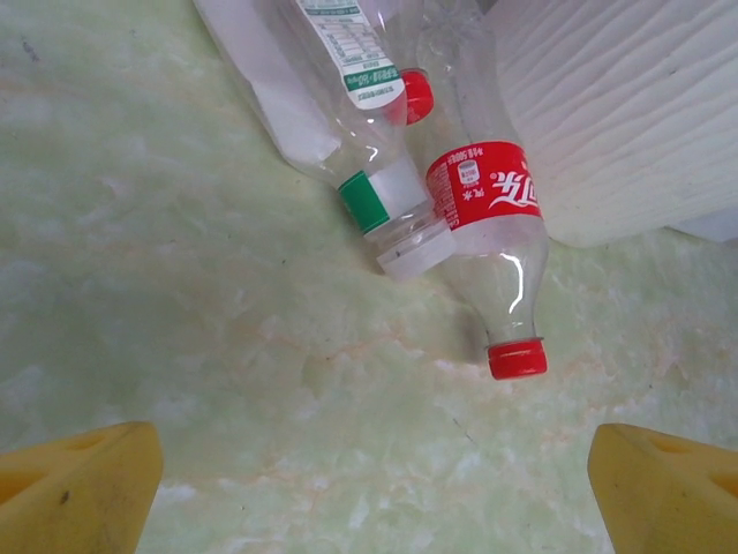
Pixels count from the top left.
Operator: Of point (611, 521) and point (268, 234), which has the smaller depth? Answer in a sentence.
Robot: Of the two, point (611, 521) and point (268, 234), the one nearest the camera is point (611, 521).
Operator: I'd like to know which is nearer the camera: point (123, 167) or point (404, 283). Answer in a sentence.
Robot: Comparing point (123, 167) with point (404, 283), the nearer to the camera is point (123, 167).
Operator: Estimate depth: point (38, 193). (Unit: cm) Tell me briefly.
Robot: The photo places point (38, 193) at a depth of 17.1 centimeters.
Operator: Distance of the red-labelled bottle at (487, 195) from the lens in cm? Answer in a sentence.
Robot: The distance from the camera to the red-labelled bottle at (487, 195) comes out to 24.3 centimeters.
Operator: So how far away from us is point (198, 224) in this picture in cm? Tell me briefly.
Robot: Point (198, 224) has a depth from the camera of 20.3 centimeters.
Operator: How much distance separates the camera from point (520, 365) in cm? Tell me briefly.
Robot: Point (520, 365) lies at roughly 23.3 centimeters from the camera.
